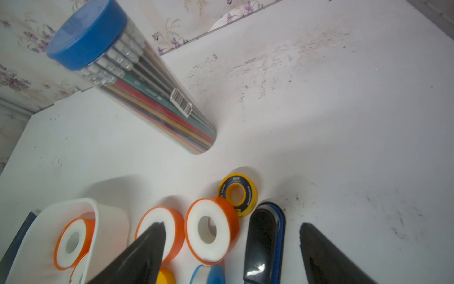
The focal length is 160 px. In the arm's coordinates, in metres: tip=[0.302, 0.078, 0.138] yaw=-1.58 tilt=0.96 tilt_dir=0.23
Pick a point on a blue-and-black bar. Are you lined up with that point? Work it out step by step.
Blue-and-black bar: pixel (265, 240)
Spot straight below the gripper: (254, 229)
Gap right in the image ≈ 0.010 m
Gap up in the image ≈ -0.009 m
Image right, in the arm's axes = (cos(yaw), sin(yaw)) = (cos(-1.58), sin(-1.58)) = (-0.009, -1.000)
Image up, in the arm's axes = (-sin(yaw), cos(yaw)) = (1.000, -0.009)
Move = gap right × image right + gap up × image up = 0.010 × (-0.009, -1.000) + (-0.009) × (1.000, -0.009) = (-0.009, -0.010) m
New position = tip + move = (0.302, 0.078) + (-0.009, -0.010) = (0.293, 0.068) m
Distance to move = √((-0.009)² + (-0.010)²) = 0.013 m
Lined up (within 0.02 m)? 0.013 < 0.02, so yes
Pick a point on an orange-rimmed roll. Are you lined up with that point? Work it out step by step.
Orange-rimmed roll: pixel (208, 231)
Spot straight below the gripper: (254, 229)
Gap right in the image ≈ -0.074 m
Gap up in the image ≈ -0.004 m
Image right, in the arm's axes = (cos(yaw), sin(yaw)) = (cos(-1.58), sin(-1.58)) = (-0.009, -1.000)
Image up, in the arm's axes = (-sin(yaw), cos(yaw)) = (1.000, -0.009)
Move = gap right × image right + gap up × image up = -0.074 × (-0.009, -1.000) + (-0.004) × (1.000, -0.009) = (-0.003, 0.074) m
New position = tip + move = (0.302, 0.078) + (-0.003, 0.074) = (0.299, 0.152) m
Distance to move = √((-0.003)² + 0.074²) = 0.074 m
Lined up (within 0.02 m)? 0.074 ≥ 0.02, so no
